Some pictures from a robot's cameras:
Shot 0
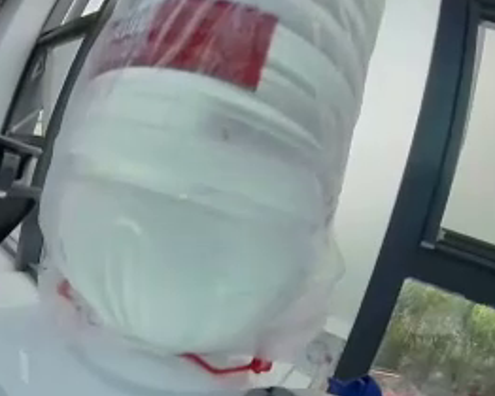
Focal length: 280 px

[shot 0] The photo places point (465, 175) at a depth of 62.2 cm.
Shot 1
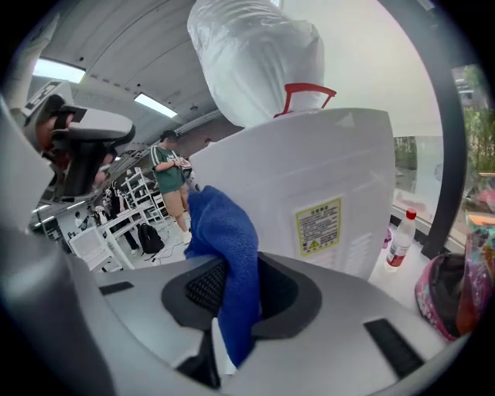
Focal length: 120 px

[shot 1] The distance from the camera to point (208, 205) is 10.7 cm.
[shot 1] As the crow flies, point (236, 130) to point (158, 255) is 368.0 cm.
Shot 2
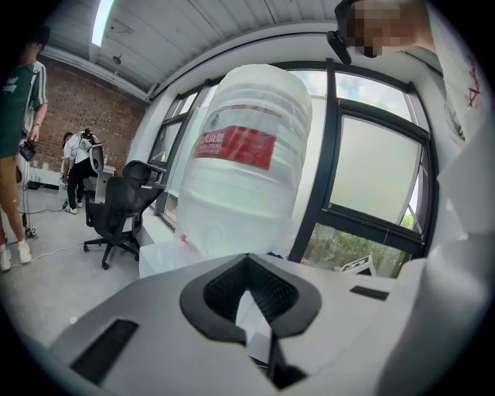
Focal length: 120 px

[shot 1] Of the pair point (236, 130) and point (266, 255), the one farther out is point (236, 130).
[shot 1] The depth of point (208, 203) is 10.9 cm.
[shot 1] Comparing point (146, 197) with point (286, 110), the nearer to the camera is point (286, 110).
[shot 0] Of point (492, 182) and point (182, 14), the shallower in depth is point (182, 14).
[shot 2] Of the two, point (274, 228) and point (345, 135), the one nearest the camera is point (274, 228).
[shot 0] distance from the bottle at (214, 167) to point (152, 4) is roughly 12.8 cm
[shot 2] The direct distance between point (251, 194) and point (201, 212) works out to 8.2 cm.
